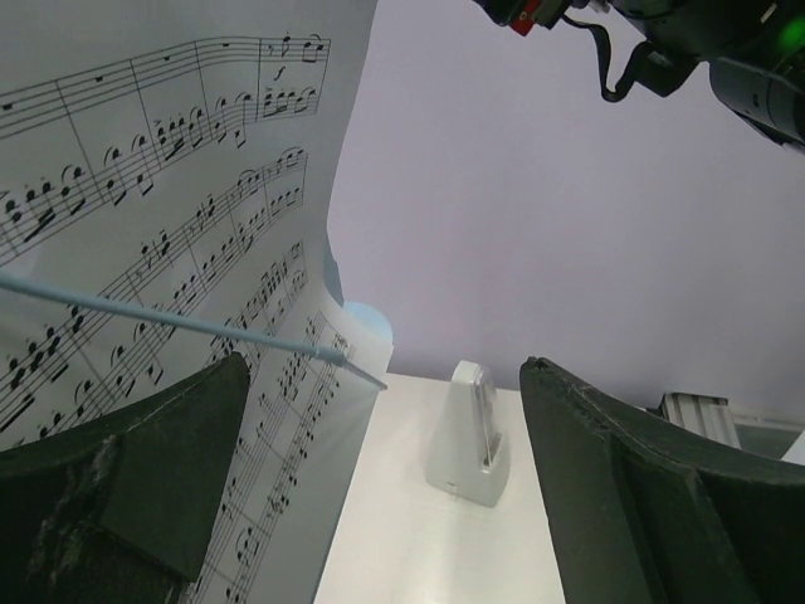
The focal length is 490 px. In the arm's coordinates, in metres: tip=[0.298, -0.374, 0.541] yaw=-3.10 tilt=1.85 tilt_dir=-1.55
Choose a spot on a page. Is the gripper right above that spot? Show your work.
Page: pixel (171, 128)
Going straight down, the gripper lands: below the image
Gap right in the image ~ -0.052 m
Gap up in the image ~ 0.024 m
Image right, in the arm's axes = (cos(yaw), sin(yaw)) = (cos(-3.10), sin(-3.10)) = (-0.999, -0.042)
Image up, in the arm's axes = (-sin(yaw), cos(yaw)) = (0.042, -0.999)
Move = gap right * image right + gap up * image up = -0.052 * (-0.999, -0.042) + 0.024 * (0.042, -0.999) = (0.053, -0.022) m
Target = tip + move = (0.298, -0.374) + (0.053, -0.022) = (0.351, -0.396) m
Distance to move = sqrt(0.053**2 + (-0.022)**2) = 0.057 m
Lined up (within 0.02 m)? 0.057 >= 0.02, so no
